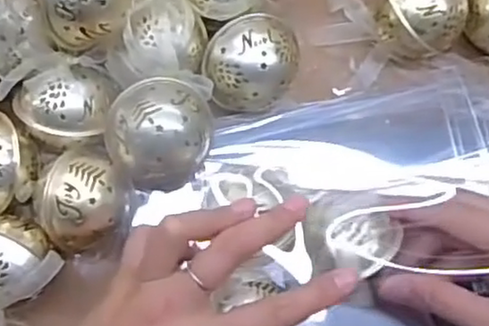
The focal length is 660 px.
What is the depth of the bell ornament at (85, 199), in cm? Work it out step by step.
Edges: (40, 225), (116, 171)
Physical size ≈ 5.4 cm
Size in pixels = √((116 − 40)² + (225 − 171)²) = 93 px
Depth = focal length × physical size ÷ size in pixels = 660 × 5.4 ÷ 93 = 38.3 cm
